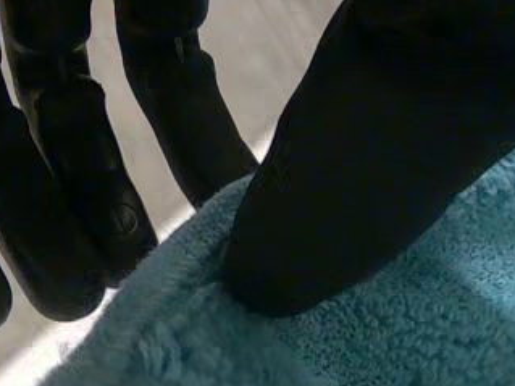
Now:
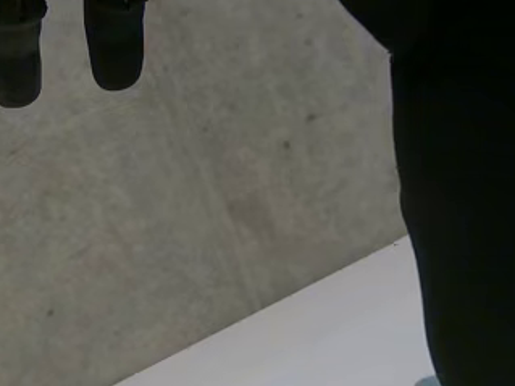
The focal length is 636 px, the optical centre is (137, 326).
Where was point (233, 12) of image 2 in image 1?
out of view
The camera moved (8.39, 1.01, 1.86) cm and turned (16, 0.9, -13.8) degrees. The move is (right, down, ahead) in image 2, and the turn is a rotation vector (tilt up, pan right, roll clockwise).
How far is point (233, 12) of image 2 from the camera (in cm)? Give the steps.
Match in image 1: out of view, so can't triangulate
Depth ≈ 65.4 cm
